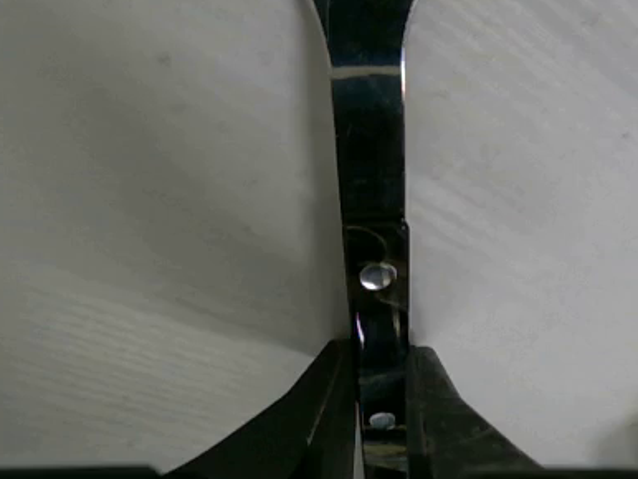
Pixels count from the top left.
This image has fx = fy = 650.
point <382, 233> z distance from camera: 12.1 centimeters.
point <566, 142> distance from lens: 11.9 centimeters.
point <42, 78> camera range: 10.7 centimeters.
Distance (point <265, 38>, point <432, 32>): 2.7 centimeters.
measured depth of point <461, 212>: 12.8 centimeters.
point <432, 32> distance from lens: 10.6 centimeters.
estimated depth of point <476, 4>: 10.3 centimeters.
